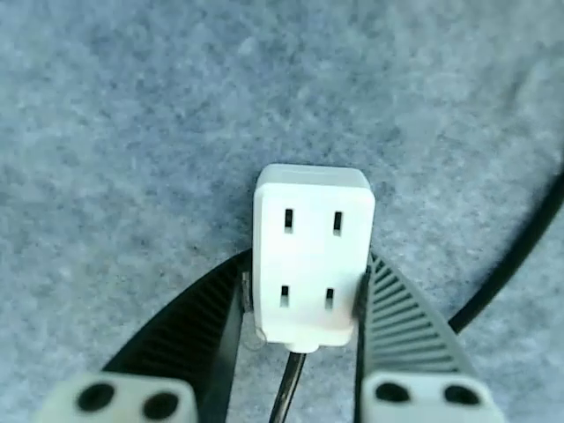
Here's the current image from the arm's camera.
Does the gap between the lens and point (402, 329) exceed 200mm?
No
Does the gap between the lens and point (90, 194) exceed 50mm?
Yes
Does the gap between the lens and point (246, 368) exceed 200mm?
No
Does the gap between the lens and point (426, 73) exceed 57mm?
Yes
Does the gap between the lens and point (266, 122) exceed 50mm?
Yes
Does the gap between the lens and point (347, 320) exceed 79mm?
Yes
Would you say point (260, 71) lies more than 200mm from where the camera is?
No
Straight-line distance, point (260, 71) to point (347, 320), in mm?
73mm
